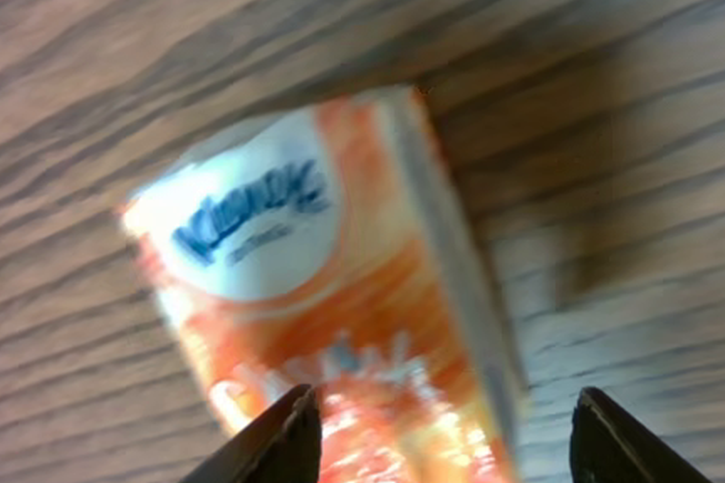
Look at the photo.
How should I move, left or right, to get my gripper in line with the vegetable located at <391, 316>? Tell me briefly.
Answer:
I don't see the vegetable anywhere in the frame.
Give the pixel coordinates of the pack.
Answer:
<331, 296>
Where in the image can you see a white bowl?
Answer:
There isn't a white bowl in this view.
